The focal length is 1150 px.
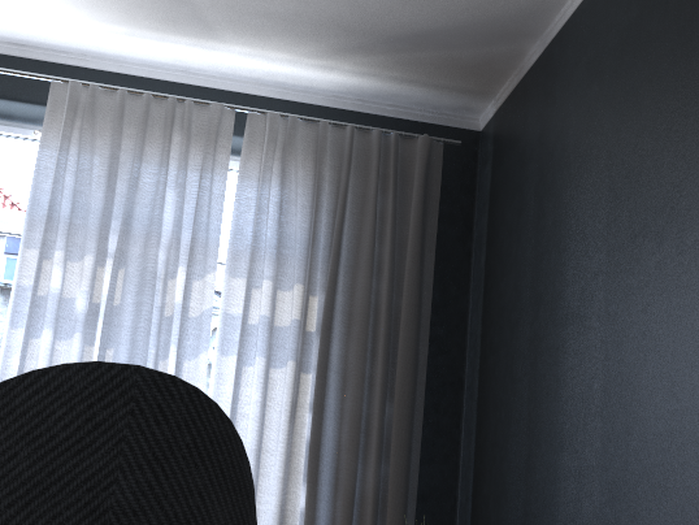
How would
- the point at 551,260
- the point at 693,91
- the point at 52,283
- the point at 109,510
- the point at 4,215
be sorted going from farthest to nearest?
the point at 4,215
the point at 52,283
the point at 551,260
the point at 693,91
the point at 109,510

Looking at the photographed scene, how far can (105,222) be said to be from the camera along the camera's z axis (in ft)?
16.3

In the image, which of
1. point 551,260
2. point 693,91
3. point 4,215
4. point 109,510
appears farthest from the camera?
point 4,215

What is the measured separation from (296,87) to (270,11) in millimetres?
702

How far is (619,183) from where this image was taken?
388 centimetres

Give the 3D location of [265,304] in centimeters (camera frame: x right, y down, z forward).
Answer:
(-37, 19, 506)

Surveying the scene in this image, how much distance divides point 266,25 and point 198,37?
35 cm

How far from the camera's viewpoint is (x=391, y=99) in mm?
5579

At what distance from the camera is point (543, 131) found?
15.6 ft

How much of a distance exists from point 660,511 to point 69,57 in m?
3.48

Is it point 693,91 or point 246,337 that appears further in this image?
point 246,337

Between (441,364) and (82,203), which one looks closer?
(82,203)

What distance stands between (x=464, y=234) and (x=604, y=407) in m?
1.93

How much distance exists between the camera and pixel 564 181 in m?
4.42

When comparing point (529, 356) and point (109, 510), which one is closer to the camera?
point (109, 510)

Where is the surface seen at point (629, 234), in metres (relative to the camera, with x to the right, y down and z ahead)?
(0.90, -0.09, 3.74)

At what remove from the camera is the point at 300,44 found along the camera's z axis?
16.8 ft

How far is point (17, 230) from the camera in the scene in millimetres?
5298

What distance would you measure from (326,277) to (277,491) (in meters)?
0.98

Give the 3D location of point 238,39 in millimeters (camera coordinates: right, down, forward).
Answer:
(-495, -989, 5136)

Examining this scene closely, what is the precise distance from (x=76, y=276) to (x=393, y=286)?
139 cm

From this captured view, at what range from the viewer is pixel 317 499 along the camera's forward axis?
4814 millimetres

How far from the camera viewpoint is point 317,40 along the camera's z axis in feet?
16.7
